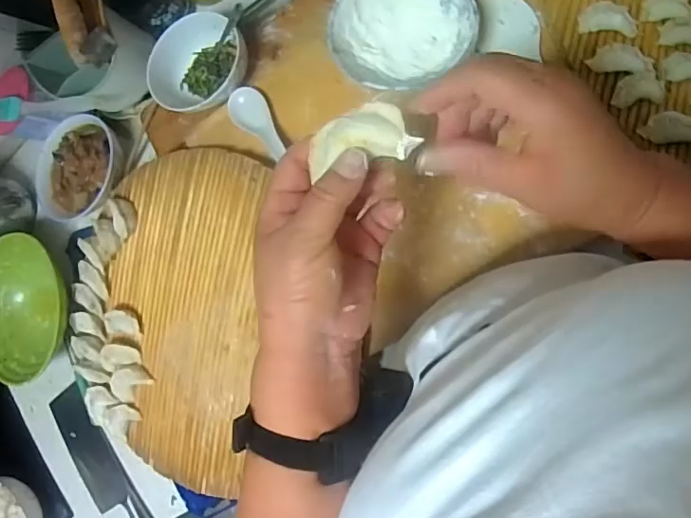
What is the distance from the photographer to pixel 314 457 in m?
0.333

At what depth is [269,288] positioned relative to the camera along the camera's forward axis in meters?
0.325

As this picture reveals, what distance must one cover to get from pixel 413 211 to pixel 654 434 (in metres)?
0.406

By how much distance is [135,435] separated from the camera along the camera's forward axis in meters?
0.696

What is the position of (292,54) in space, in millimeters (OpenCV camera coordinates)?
(-61, -232, 627)

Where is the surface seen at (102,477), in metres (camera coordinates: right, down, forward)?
(-0.350, 0.287, 0.734)

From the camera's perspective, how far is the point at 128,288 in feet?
2.218

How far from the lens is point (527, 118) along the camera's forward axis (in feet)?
0.898

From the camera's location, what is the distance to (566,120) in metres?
0.267

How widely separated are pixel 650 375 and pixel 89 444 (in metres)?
0.755

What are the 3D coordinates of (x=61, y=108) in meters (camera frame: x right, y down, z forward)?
(-0.344, -0.204, 0.646)

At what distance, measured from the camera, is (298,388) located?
0.329 meters

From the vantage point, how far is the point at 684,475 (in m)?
0.152

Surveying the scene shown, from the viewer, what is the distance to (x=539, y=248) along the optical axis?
530 mm
